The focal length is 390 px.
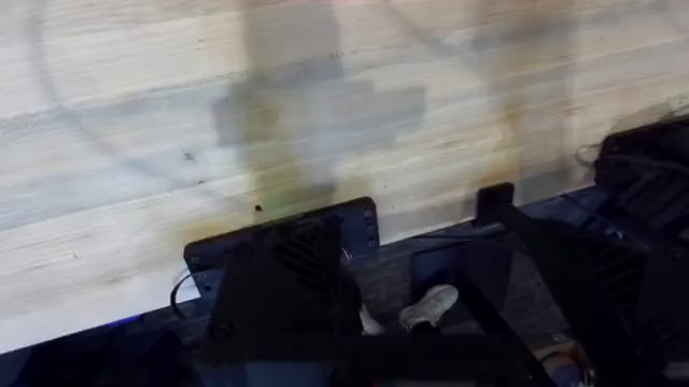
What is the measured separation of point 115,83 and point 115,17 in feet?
0.158

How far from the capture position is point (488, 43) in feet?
1.227

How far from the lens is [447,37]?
1.182 feet

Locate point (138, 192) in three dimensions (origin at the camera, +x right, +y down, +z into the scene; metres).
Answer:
(-0.183, -0.004, 0.353)

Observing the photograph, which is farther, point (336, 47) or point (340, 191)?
point (340, 191)

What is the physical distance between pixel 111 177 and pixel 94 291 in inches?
5.06

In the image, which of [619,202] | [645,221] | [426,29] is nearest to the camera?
[426,29]

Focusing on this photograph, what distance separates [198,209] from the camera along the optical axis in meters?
0.376

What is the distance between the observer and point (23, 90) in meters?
0.293

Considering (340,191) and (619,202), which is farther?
(619,202)

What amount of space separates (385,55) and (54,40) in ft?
0.846

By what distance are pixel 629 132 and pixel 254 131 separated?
436mm

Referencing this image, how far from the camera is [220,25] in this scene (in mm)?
307

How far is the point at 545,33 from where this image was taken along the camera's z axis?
385 millimetres

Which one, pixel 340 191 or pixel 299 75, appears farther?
pixel 340 191

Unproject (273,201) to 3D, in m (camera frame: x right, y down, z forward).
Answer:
(-0.068, 0.004, 0.394)

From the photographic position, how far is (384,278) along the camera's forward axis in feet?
4.360

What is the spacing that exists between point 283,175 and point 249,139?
0.050m

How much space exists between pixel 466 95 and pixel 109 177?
13.49 inches

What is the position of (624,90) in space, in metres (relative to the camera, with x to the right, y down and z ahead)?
(0.322, -0.121, 0.445)

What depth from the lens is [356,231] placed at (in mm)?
422

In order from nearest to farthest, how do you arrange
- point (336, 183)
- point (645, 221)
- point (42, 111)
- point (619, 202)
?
point (42, 111) → point (336, 183) → point (645, 221) → point (619, 202)

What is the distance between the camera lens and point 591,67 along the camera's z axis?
1.371 feet
